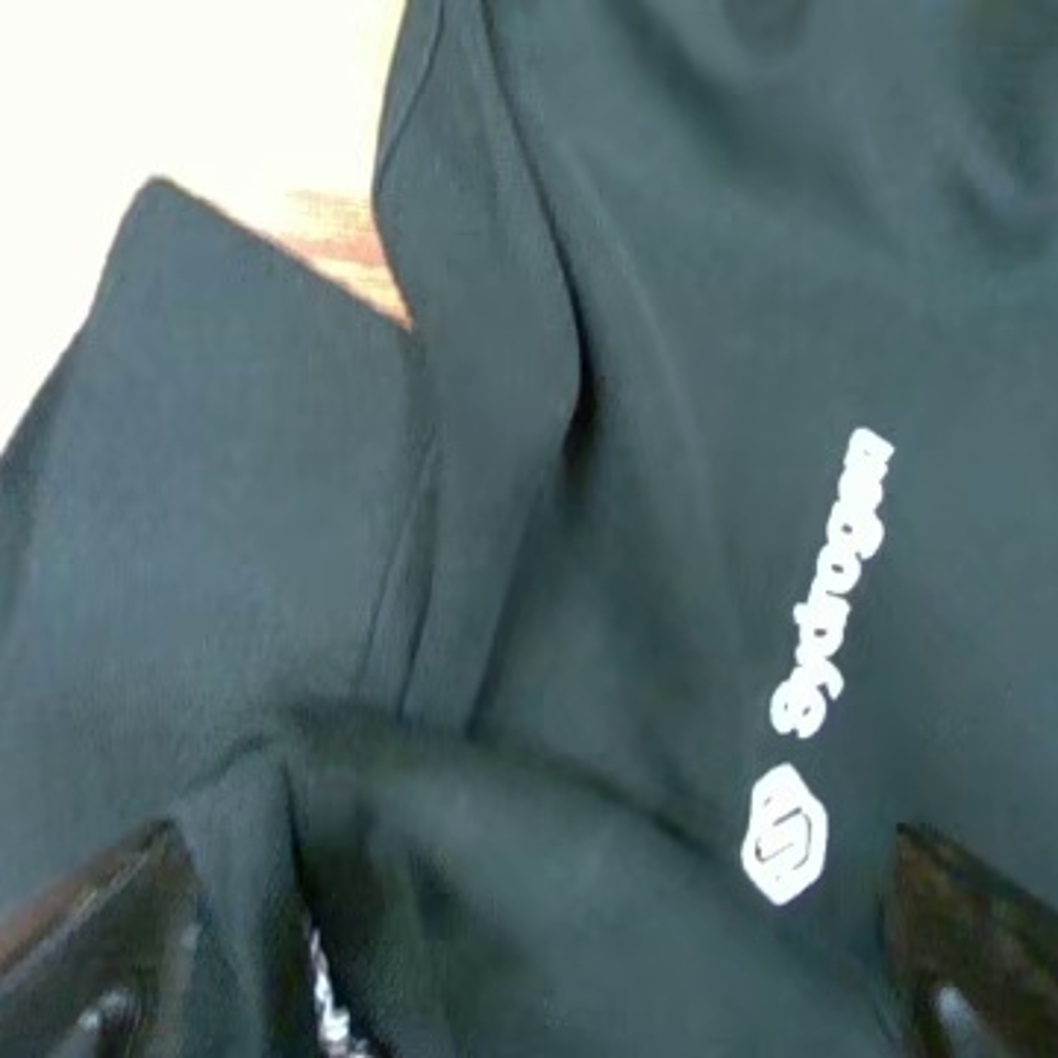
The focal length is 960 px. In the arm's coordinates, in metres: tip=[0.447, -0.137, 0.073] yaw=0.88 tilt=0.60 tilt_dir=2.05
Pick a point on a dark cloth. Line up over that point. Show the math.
Dark cloth: pixel (357, 612)
Spot straight below the gripper: (434, 766)
Gap right in the picture ≈ -0.013 m
Gap up in the picture ≈ 0.025 m
Picture right, in the arm's axes = (cos(yaw), sin(yaw)) = (cos(0.88), sin(0.88)) = (0.637, 0.771)
Picture up, in the arm's axes = (-sin(yaw), cos(yaw)) = (-0.771, 0.637)
Move = gap right × picture right + gap up × picture up = -0.013 × (0.637, 0.771) + 0.025 × (-0.771, 0.637) = (-0.028, 0.006) m
New position = tip + move = (0.447, -0.137) + (-0.028, 0.006) = (0.419, -0.131) m
Length of the move = √((-0.028)² + 0.006²) = 0.029 m
Lined up before the move (within 0.02 m)? 0.029 ≥ 0.02, so no
